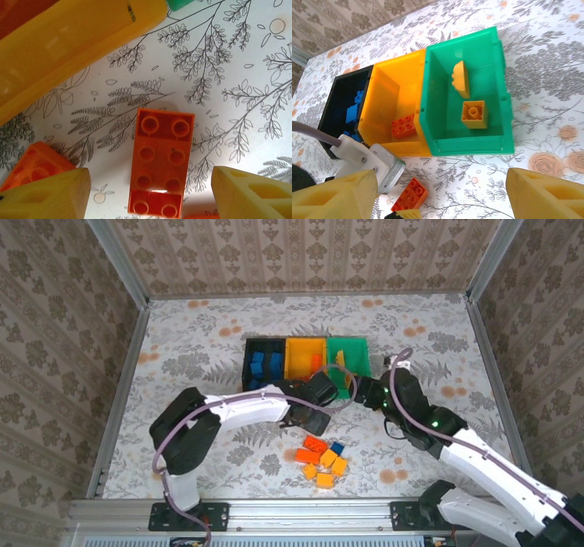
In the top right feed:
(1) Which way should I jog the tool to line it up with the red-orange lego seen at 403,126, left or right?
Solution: left
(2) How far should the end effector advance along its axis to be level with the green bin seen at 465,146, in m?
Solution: approx. 0.136 metres
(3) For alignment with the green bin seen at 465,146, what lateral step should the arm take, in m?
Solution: right 0.037 metres
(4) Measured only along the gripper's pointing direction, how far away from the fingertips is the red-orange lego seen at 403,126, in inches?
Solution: approx. 8.7 inches
